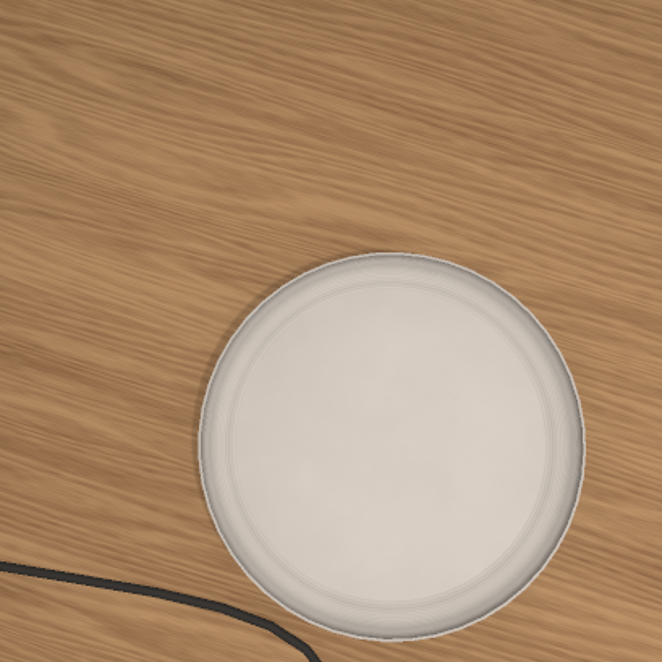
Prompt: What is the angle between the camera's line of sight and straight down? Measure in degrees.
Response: ~9 degrees.

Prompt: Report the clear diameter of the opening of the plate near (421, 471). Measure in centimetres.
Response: ~19 cm.

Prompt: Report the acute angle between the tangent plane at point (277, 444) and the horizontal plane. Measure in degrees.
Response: ~0 degrees.

